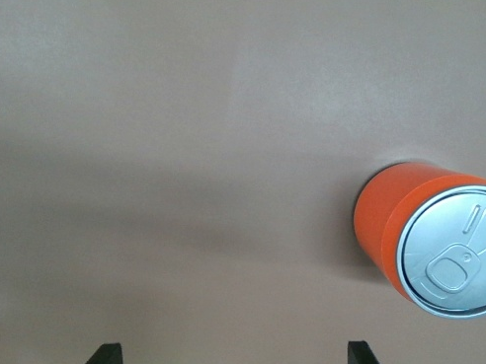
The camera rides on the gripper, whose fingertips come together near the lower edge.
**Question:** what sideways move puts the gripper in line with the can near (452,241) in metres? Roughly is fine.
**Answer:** right 0.24

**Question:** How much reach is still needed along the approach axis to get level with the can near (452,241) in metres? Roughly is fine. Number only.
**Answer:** 0.28

